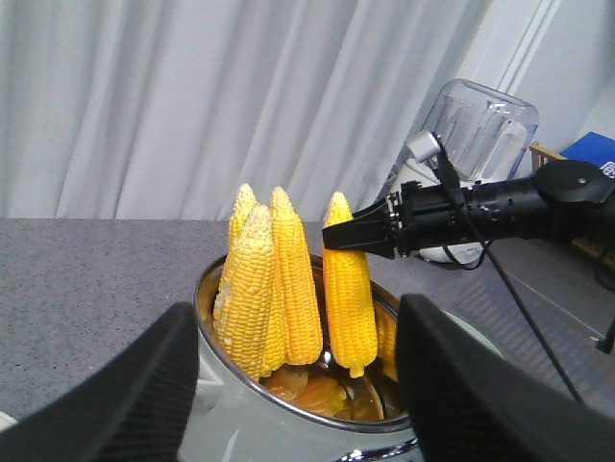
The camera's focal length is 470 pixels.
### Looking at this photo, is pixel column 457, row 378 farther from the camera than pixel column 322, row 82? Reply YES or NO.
NO.

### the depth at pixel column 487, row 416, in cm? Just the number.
7.2

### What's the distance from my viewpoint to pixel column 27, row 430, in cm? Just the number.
6.5

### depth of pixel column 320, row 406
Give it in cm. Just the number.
47.8

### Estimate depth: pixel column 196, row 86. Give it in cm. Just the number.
70.4

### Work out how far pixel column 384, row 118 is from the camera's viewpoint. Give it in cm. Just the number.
95.4

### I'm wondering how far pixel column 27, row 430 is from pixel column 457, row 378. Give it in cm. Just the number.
6.7

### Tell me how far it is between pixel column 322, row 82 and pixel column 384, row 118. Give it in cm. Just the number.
17.7

